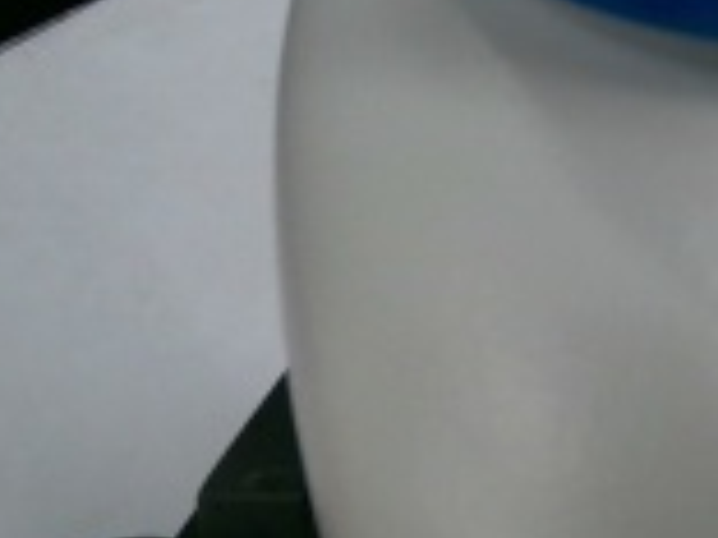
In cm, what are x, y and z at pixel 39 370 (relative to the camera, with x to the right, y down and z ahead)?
(-8.7, 2.9, 30.8)

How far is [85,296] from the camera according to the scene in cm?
32.3

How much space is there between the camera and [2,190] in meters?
0.358

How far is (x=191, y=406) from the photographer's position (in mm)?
289

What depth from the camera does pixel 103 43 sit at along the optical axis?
0.403 metres

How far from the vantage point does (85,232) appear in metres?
0.340

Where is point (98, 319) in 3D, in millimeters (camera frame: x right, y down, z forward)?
(-73, 15, 316)

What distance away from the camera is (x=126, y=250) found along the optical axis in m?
0.332

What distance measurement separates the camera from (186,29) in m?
0.400

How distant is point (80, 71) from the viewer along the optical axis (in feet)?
1.293

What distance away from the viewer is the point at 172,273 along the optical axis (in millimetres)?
323
